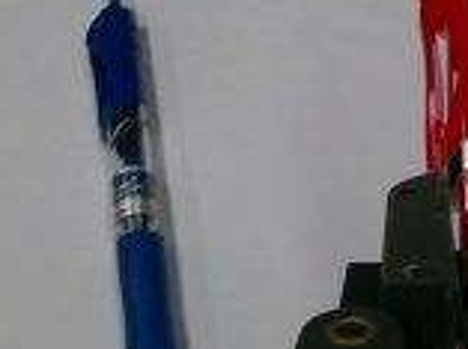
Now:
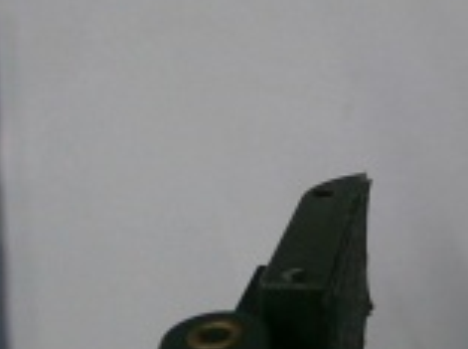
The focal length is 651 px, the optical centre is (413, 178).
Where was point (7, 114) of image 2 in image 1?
[169, 119]
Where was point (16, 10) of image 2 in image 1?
[171, 20]
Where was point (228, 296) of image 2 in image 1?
hidden
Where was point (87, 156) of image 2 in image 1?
[252, 161]
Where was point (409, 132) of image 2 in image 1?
out of view
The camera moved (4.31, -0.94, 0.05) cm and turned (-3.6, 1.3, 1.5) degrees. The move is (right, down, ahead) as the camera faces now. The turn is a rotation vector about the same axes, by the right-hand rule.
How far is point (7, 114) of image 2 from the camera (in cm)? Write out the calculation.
In image 1: (169, 119)
Lens distortion: small
Corrected for the turn = (169, 119) rotated by (3.6, -1.3, -1.5) degrees = (148, 83)
Disparity in x = 148 - 7 = 141 px
Pixels from centre = 148 - 413 = -265 px
Depth = (focal length * move right - pixels from centre * move ahead) / disparity = (651 * 4.31 - (-265) * 0.05) / 141 = (2805.81 - (-13.25)) / 141 = 2819.06 / 141 = 20.0 cm
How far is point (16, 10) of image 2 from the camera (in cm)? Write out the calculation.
In image 1: (171, 20)
Lens distortion: small
Corrected for the turn = (171, 20) rotated by (3.6, -1.3, -1.5) degrees = (145, -19)
Disparity in x = 145 - 16 = 129 px
Pixels from centre = 145 - 413 = -268 px
Depth = (focal length * move right - pixels from centre * move ahead) / disparity = (651 * 4.31 - (-268) * 0.05) / 129 = (2805.81 - (-13.4)) / 129 = 2819.21 / 129 = 21.9 cm
